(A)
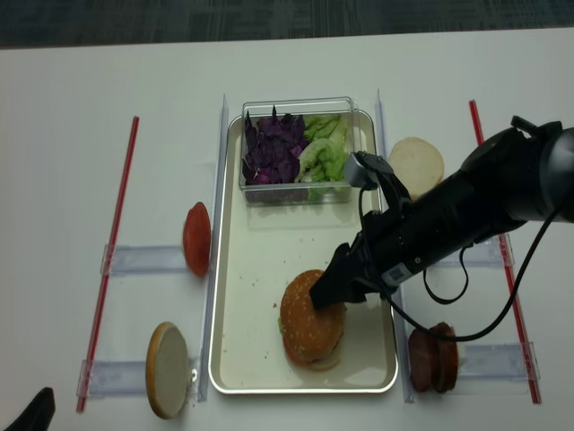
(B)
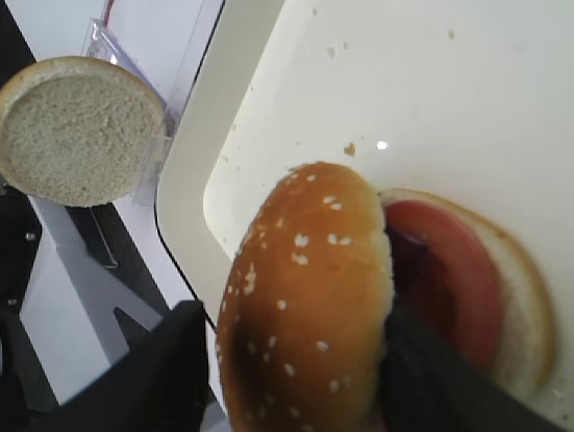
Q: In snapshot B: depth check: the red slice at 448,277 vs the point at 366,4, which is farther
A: The point at 366,4
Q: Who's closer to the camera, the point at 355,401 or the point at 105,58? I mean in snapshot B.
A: The point at 355,401
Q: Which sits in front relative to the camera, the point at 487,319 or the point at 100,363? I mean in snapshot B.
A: The point at 487,319
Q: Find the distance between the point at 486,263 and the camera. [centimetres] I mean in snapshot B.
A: 14.3 cm
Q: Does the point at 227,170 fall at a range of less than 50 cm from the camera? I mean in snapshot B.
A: Yep
